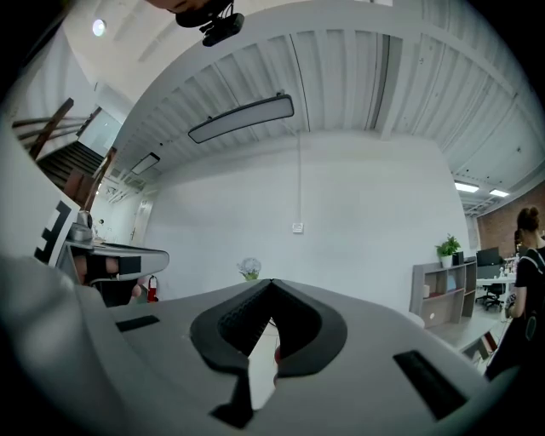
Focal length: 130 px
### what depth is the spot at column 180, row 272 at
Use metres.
~1.371 metres

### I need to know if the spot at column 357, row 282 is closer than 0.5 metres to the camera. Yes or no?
no

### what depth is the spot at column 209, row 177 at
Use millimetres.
~1713 millimetres

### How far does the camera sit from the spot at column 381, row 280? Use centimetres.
~78.0 centimetres

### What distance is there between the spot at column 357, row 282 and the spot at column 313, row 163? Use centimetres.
~118.5 centimetres

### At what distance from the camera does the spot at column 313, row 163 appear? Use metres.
~1.279 metres

